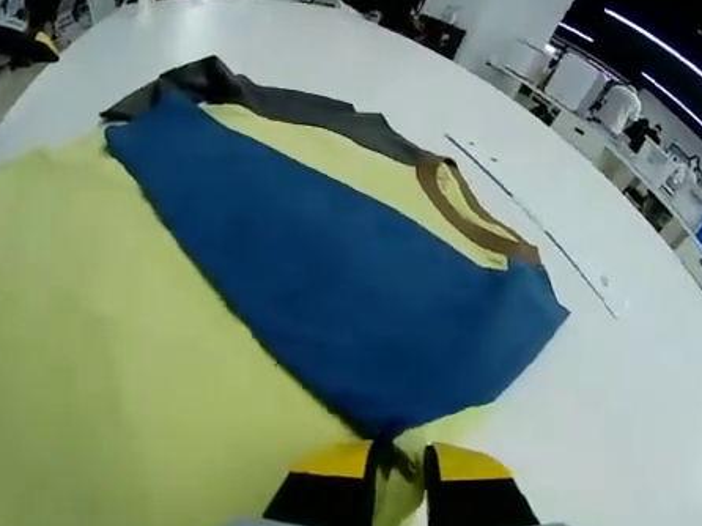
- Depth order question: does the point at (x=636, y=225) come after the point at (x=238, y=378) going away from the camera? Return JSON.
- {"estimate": true}
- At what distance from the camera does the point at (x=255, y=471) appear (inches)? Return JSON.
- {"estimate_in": 4.0}
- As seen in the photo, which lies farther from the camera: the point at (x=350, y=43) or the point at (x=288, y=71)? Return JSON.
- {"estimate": "point at (x=350, y=43)"}
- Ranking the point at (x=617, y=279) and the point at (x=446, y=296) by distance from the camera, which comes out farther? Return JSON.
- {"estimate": "point at (x=617, y=279)"}
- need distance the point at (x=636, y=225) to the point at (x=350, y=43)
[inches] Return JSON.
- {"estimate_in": 29.6}
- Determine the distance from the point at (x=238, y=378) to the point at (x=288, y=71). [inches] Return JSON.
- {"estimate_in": 16.3}
